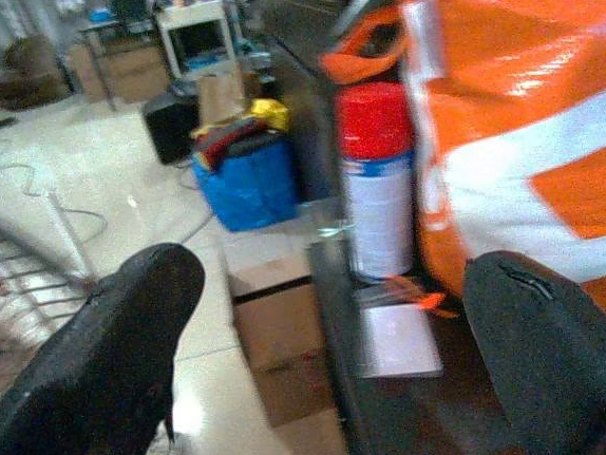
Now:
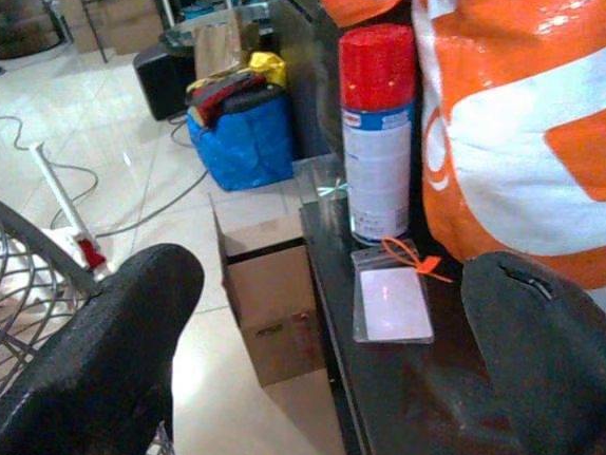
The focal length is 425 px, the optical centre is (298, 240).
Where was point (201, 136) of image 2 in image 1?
[206, 179]
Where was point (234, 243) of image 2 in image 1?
[241, 283]
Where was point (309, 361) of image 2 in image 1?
[318, 400]
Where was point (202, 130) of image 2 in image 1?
[207, 173]
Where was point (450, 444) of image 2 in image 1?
out of view
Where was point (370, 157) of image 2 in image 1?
[371, 202]
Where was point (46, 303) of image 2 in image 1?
hidden
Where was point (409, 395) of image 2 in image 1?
[418, 429]
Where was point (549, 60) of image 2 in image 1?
[528, 116]
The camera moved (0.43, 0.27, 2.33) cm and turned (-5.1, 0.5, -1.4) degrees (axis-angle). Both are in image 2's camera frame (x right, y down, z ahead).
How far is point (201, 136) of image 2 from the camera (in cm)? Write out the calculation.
In image 1: (206, 179)
Lens distortion: small
With the camera's turn undone = (206, 179) rotated by (5.1, -0.5, 1.4) degrees = (203, 137)
Shift in x = 203 − 201 = 2 px, too small to triangulate
Depth by eye ≈ 157.0 cm
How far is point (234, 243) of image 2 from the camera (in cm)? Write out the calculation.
In image 1: (241, 283)
Lens distortion: small
With the camera's turn undone = (241, 283) rotated by (5.1, -0.5, 1.4) degrees = (237, 244)
Shift in x = 237 − 234 = 3 px, too small to triangulate
Depth by eye ≈ 102.8 cm
